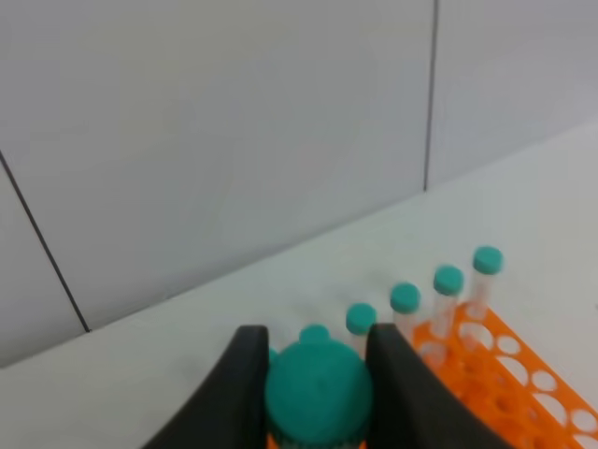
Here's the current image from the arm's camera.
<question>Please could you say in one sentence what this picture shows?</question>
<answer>The picture shows a dark gripper at a teal-capped item beside an orange rack of clear, teal-capped tubes on a pale surface.</answer>
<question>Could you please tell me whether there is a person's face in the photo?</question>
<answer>No, there isn't.</answer>
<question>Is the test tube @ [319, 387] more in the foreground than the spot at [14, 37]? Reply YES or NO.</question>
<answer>YES</answer>
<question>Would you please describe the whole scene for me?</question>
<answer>A dark gripper is in the foreground at the bottom of the view, with a round teal cap between its fingers. Behind it is an orange rack with round holes, holding a row of clear tubes with teal caps. The rack is on a pale surface, with a plain light grey panelled backdrop behind it.</answer>
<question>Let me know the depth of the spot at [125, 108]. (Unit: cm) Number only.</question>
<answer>43.7</answer>
